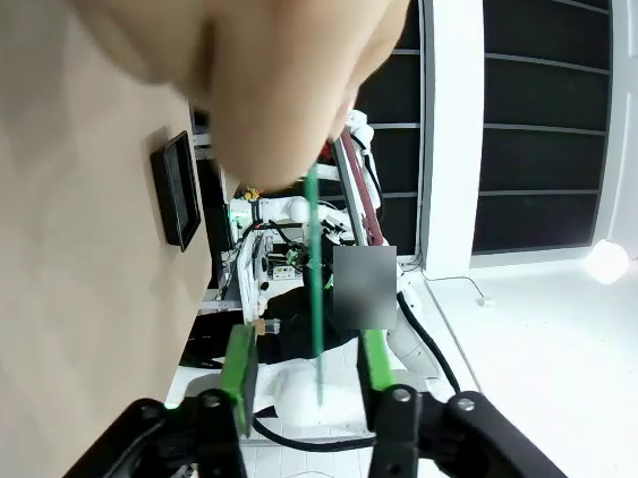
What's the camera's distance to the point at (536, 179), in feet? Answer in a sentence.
Seen from the camera, the point at (536, 179) lies at a depth of 16.4 ft.
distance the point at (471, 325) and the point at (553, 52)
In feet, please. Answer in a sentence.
The actual distance between the point at (471, 325) and the point at (553, 52) is close to 11.6 ft.
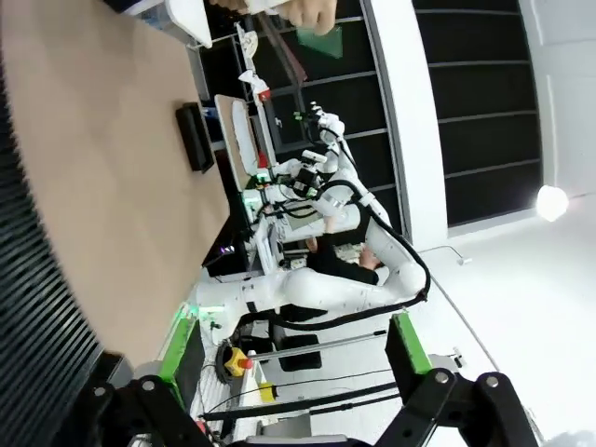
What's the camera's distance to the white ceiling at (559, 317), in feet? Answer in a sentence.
Seen from the camera, the white ceiling at (559, 317) lies at a depth of 9.8 ft.
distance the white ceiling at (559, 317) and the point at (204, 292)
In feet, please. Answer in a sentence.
The actual distance between the white ceiling at (559, 317) and the point at (204, 292) is close to 13.0 ft.
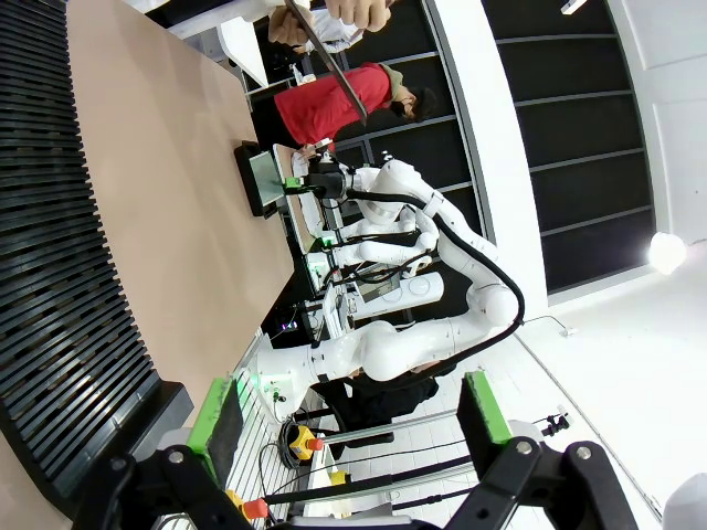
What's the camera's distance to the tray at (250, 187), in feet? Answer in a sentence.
Seen from the camera, the tray at (250, 187) lies at a depth of 2.9 ft.
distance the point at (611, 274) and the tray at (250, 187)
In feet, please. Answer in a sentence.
The actual distance between the point at (611, 274) and the tray at (250, 187) is close to 19.6 ft.
